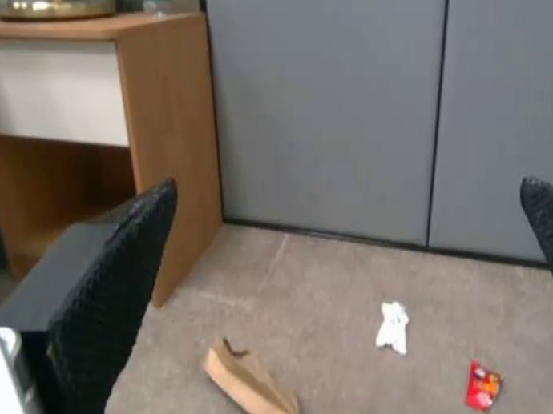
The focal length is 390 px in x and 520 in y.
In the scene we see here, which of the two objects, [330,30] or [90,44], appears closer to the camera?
[90,44]

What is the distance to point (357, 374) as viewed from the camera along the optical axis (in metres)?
0.682

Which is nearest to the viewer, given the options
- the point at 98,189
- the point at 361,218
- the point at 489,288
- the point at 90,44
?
the point at 90,44

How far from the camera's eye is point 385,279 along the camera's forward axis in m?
0.886

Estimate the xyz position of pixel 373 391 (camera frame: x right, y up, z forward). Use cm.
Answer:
(16.3, -23.2, 64.9)

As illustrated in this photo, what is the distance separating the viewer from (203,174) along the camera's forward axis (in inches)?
39.28

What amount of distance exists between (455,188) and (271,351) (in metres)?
0.510

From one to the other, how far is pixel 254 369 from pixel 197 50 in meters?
0.556

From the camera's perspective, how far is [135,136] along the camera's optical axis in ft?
2.419

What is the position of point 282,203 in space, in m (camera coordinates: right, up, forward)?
(0.018, 0.007, 1.067)

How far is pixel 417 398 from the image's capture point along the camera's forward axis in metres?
0.633

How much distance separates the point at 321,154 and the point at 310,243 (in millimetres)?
178

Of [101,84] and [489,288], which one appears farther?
[489,288]

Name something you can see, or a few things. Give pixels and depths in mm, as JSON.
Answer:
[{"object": "brown paper", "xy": [257, 389], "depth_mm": 630}]

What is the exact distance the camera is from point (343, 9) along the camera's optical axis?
834 mm

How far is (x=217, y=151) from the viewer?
106.3cm

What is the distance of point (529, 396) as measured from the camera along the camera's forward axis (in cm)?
61.3

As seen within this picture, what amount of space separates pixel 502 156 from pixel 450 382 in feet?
1.340
